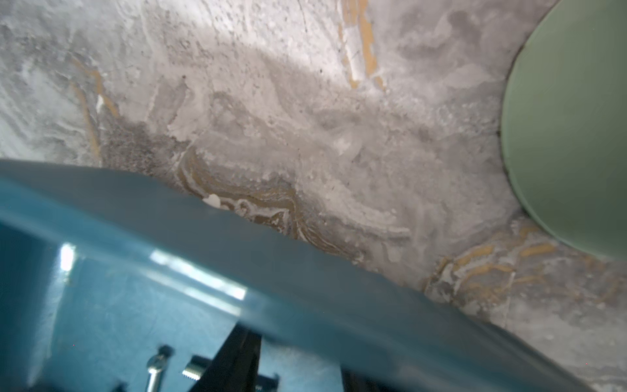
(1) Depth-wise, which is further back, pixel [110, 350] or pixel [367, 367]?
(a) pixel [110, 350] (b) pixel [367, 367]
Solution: a
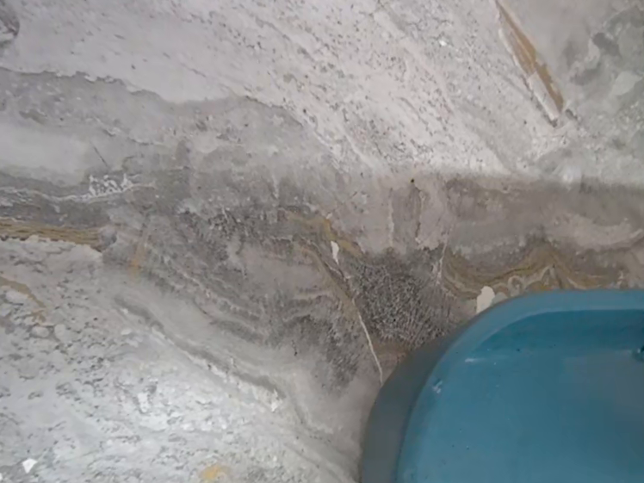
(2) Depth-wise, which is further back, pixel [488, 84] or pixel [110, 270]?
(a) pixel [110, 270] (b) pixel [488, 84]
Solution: b
